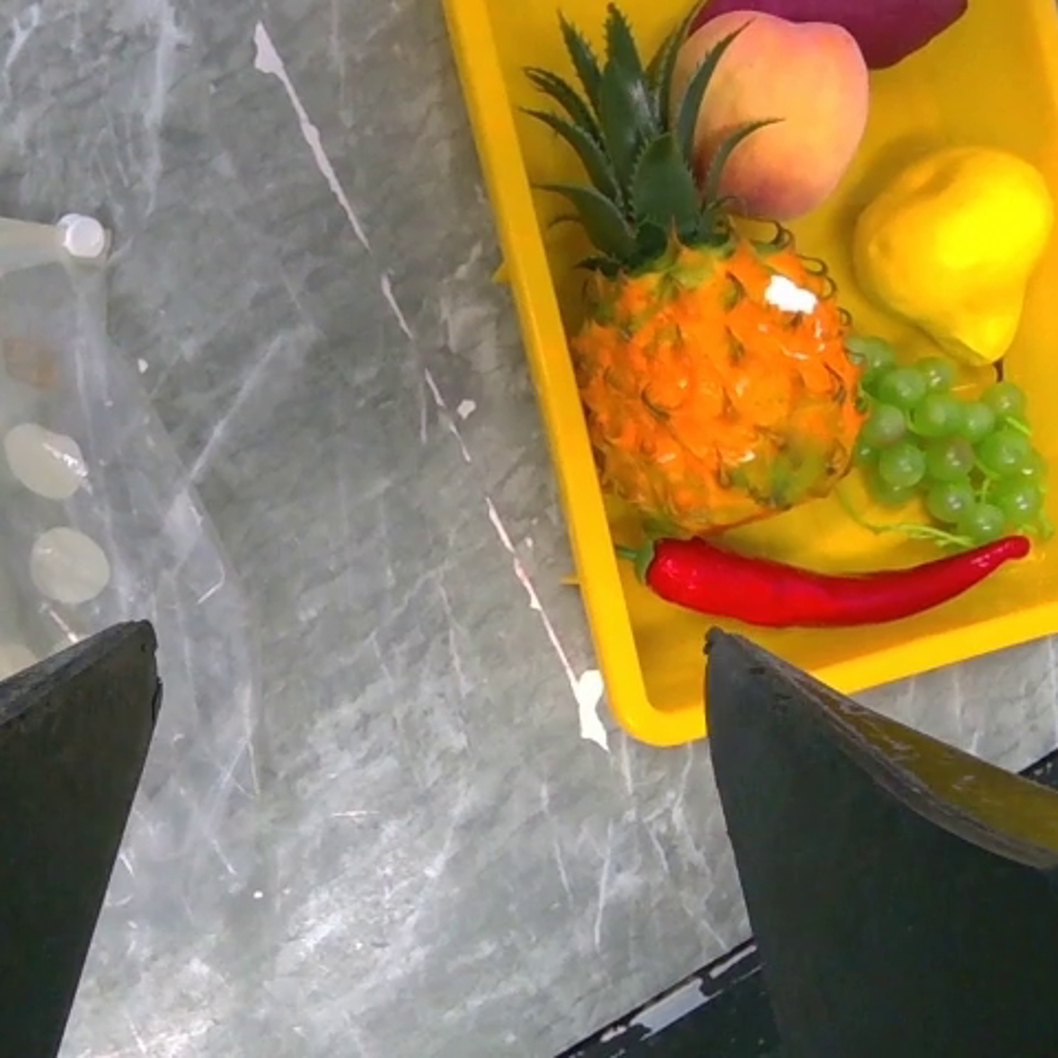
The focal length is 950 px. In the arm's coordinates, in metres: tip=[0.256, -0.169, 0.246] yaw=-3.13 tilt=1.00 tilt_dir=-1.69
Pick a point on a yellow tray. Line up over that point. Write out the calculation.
Yellow tray: at (984, 89)
Going straight down, the gripper lands at: (330, 634)
Error right in the image: about 0.268 m
Error up in the image: about 0.235 m
Image right, in the arm's axes = (cos(yaw), sin(yaw)) = (cos(-3.13), sin(-3.13)) = (-1.000, -0.012)
Image up, in the arm's axes = (-sin(yaw), cos(yaw)) = (0.012, -1.000)
Move = error right * image right + error up * image up = 0.268 * (-1.000, -0.012) + 0.235 * (0.012, -1.000) = (-0.265, -0.238) m
Target = tip + move = (0.256, -0.169) + (-0.265, -0.238) = (-0.009, -0.407) m
Length of the move = sqrt((-0.265)^2 + (-0.238)^2) = 0.356 m
Lined up to begin with (within 0.02 m)? 0.356 >= 0.02, so no
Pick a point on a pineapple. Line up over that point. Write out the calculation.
Pineapple: at (717, 373)
Going straight down, the gripper lands at: (330, 634)
Error right in the image: about 0.115 m
Error up in the image: about 0.086 m
Image right, in the arm's axes = (cos(yaw), sin(yaw)) = (cos(-3.13), sin(-3.13)) = (-1.000, -0.012)
Image up, in the arm's axes = (-sin(yaw), cos(yaw)) = (0.012, -1.000)
Move = error right * image right + error up * image up = 0.115 * (-1.000, -0.012) + 0.086 * (0.012, -1.000) = (-0.114, -0.087) m
Target = tip + move = (0.256, -0.169) + (-0.114, -0.087) = (0.142, -0.256) m
Length of the move = sqrt((-0.114)^2 + (-0.087)^2) = 0.143 m
Lined up to begin with (within 0.02 m)? 0.143 >= 0.02, so no
